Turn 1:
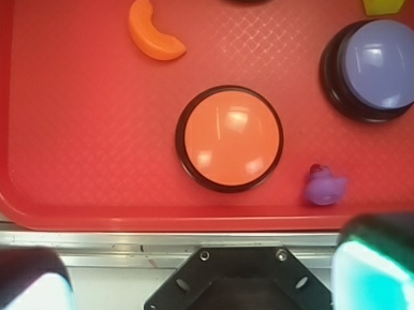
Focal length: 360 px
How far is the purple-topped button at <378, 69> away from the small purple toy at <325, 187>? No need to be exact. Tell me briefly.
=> 10 centimeters
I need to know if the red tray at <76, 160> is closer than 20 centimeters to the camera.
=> nope
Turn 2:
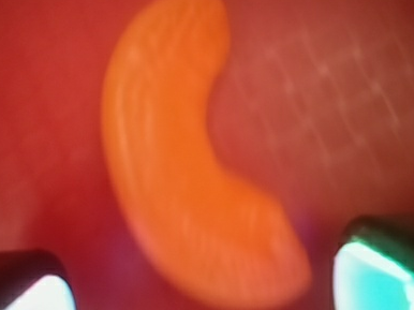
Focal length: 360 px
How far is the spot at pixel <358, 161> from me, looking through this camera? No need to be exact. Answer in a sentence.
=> That's 9 centimeters.
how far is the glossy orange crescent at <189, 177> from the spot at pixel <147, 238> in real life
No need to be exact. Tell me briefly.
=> Roughly 2 centimeters in a straight line.
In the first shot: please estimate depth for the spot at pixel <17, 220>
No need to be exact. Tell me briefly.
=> Somewhere near 30 centimeters.
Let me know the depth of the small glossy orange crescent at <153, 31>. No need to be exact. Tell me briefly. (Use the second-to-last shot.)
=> Around 30 centimeters.
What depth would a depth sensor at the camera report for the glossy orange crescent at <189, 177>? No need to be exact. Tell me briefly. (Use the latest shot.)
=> About 9 centimeters from the camera.
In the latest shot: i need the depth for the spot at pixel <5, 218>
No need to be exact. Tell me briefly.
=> Roughly 9 centimeters from the viewpoint.
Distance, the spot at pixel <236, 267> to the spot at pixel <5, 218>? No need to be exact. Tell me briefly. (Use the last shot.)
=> Straight line: 6 centimeters.
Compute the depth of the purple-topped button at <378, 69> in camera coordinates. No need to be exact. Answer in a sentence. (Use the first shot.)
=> The camera is 28 centimeters from the purple-topped button at <378, 69>.
